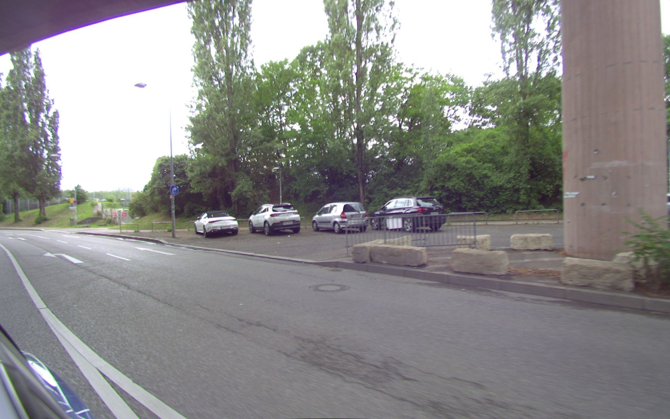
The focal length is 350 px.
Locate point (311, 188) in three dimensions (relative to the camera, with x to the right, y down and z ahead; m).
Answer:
(-1.39, -1.43, 26.24)

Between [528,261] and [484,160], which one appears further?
[484,160]

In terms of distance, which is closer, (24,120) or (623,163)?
(623,163)

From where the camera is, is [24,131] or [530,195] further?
[24,131]

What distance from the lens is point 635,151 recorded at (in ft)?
24.5

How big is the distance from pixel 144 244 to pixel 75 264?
28.3 feet

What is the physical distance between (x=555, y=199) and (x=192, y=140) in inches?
1041

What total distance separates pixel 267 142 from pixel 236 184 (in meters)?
5.11

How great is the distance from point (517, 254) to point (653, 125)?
12.9ft

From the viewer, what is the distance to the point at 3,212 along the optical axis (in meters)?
68.6

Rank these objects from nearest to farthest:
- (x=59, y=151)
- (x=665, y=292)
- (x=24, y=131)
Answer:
1. (x=665, y=292)
2. (x=24, y=131)
3. (x=59, y=151)

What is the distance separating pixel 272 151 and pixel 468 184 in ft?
52.0

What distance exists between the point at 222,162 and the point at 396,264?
21.8 metres

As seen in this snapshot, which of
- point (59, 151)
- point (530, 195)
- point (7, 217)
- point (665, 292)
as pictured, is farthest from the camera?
point (7, 217)

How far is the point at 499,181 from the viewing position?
23.1 meters

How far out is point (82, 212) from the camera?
168 feet

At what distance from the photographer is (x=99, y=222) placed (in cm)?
4656

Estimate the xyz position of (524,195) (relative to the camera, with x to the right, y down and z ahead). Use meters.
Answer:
(12.82, -0.81, 22.96)

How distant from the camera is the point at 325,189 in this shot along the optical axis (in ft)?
83.4

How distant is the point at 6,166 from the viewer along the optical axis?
47.2m

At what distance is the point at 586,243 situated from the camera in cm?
815

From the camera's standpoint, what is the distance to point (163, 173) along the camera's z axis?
30.9 m

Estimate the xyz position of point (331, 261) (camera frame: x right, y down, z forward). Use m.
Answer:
(0.06, 1.49, 9.97)
